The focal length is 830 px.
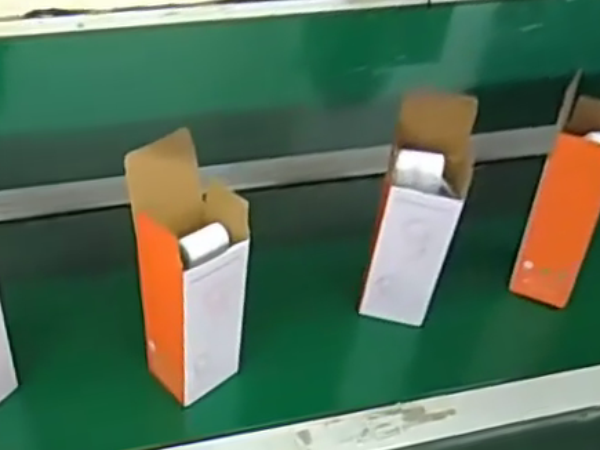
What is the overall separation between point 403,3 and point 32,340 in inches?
32.21

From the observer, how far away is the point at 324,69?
1904 millimetres

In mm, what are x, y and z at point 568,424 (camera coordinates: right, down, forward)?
(231, 172, 728)

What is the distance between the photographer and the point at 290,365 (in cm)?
94.5

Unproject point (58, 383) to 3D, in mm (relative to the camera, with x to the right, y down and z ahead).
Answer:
(-219, 143, 741)

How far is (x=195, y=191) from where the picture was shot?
25.71 inches

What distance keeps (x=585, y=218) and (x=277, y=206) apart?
0.326 m

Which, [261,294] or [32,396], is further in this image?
[261,294]

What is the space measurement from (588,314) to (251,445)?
3.359 feet

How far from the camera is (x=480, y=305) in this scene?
89.9 cm

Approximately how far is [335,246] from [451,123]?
0.264 m

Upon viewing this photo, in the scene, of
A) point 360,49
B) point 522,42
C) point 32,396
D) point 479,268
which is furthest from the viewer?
point 360,49

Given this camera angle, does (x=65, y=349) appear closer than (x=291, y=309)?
Yes

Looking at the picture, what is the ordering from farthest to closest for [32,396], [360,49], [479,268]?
[360,49]
[479,268]
[32,396]

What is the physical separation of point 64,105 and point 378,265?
4.709ft

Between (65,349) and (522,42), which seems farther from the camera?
(522,42)

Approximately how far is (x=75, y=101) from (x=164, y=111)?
221mm

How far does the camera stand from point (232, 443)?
689 mm

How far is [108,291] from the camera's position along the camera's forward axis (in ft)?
2.450

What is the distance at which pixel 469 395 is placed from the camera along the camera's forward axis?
0.764m

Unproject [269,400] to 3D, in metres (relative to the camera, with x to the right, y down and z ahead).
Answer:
(-0.035, 0.200, 0.944)

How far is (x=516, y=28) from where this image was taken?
1409 millimetres

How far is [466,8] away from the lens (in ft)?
4.356
